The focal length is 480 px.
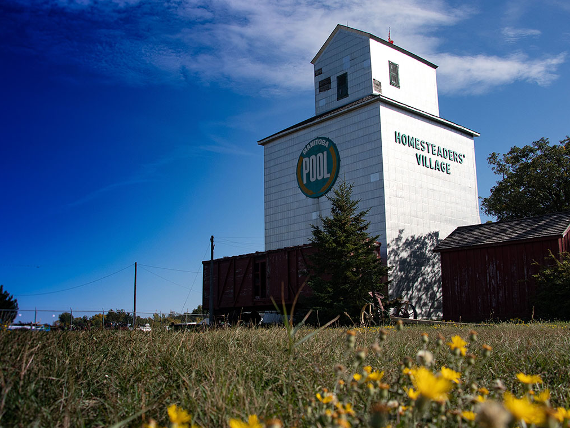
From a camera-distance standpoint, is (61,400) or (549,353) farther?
(549,353)

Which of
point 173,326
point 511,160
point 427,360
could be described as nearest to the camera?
point 427,360

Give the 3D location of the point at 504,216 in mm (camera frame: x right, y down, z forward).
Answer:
(13523, 158, 30052)

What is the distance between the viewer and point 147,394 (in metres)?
3.10

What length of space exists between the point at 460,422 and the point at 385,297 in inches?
640

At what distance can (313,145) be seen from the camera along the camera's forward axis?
24941mm

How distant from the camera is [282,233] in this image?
83.5 feet

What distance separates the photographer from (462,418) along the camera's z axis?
210 cm

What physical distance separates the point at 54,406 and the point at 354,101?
22.9 metres

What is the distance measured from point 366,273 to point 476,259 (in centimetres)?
515

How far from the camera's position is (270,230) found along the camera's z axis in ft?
85.6

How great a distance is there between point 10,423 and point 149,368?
1.45 metres

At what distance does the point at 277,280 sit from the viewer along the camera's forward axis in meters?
19.6

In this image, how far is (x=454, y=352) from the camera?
2093 millimetres

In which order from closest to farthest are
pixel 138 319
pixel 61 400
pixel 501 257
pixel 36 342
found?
pixel 61 400
pixel 36 342
pixel 138 319
pixel 501 257

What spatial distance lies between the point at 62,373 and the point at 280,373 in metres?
1.52

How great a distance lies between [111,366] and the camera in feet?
12.2

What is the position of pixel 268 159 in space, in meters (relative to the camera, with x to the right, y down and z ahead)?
(-0.93, -3.08, 27.09)

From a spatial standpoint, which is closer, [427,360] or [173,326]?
[427,360]

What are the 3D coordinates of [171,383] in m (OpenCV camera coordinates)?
(-0.82, 1.22, 3.43)

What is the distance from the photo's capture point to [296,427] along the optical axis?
2392mm

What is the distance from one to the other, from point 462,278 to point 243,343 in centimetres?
1663

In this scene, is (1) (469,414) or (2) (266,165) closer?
(1) (469,414)
